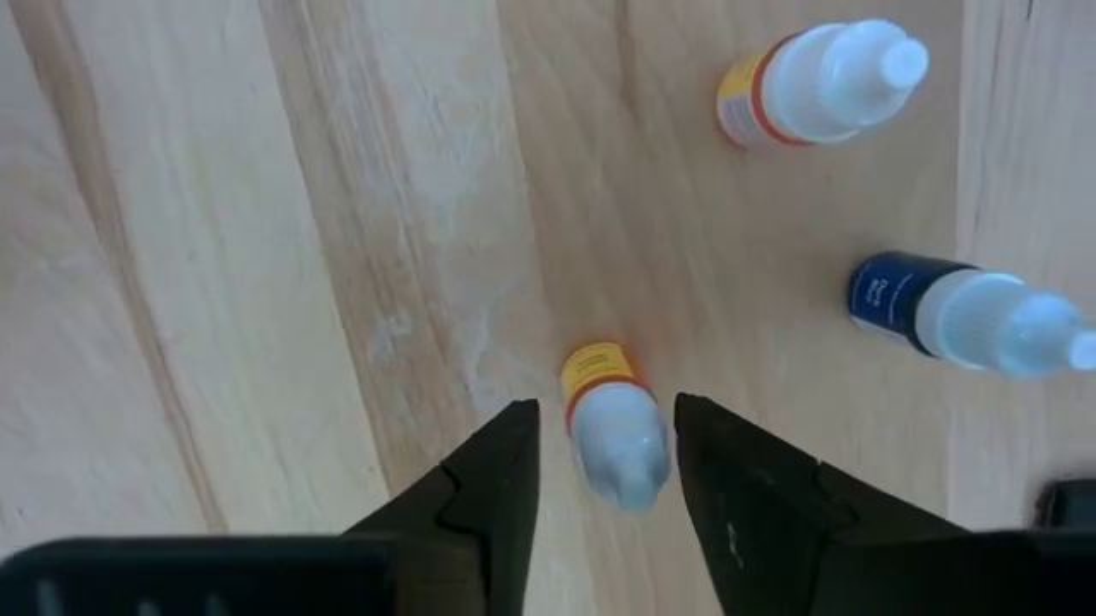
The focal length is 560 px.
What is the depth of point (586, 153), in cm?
11.2
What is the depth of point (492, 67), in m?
0.107
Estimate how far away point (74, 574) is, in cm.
3.6
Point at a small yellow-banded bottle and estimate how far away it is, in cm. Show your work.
Pixel: (613, 418)
Edge pixels: (574, 444), (658, 411)
Span in pixels = sqrt((658 - 574)^2 + (444 - 411)^2) = 90 px
Physical span: about 1.6 cm
Distance from the camera = focal length * physical span / span in pixels = 560 * 1.6 / 90 = 10.0 cm
